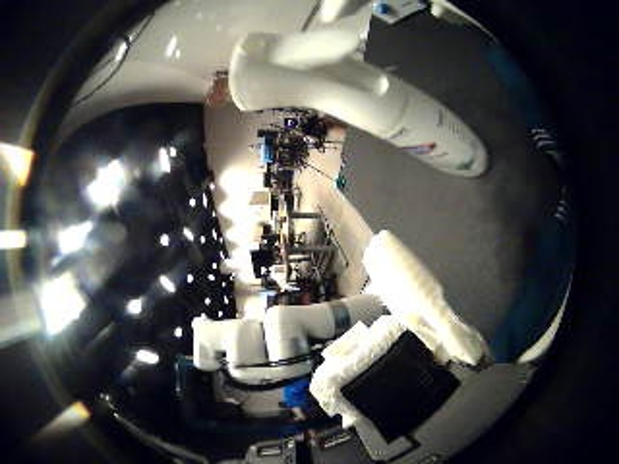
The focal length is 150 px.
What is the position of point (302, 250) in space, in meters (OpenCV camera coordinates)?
(-0.063, 0.311, 2.090)

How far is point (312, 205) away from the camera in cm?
332.2

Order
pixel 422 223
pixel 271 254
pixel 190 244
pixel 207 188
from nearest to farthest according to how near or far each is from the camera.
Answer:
pixel 422 223
pixel 271 254
pixel 190 244
pixel 207 188

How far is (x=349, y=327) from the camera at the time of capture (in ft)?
1.027

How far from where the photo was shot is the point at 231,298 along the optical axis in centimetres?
621.0

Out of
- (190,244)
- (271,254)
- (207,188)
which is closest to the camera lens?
(271,254)

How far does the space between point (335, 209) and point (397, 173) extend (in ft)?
6.524

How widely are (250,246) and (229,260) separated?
1.289 m

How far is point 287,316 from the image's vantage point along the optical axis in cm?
29.8

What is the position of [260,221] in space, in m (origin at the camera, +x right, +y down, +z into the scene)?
(-2.103, -0.337, 6.364)

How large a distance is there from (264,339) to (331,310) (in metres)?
0.187

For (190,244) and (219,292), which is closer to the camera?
(190,244)

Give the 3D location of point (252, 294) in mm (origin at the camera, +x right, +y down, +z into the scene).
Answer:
(-2614, 3161, 6370)

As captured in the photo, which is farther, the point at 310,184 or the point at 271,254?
the point at 310,184

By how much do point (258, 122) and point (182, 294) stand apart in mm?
6115

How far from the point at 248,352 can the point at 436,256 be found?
41.7cm

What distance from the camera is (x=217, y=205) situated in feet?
19.055

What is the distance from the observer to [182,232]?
364.5 cm

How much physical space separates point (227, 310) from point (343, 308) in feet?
24.820

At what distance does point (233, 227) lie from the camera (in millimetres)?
6386

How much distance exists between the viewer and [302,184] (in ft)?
13.596

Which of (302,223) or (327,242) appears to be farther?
(302,223)

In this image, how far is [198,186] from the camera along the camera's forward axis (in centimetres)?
440.6
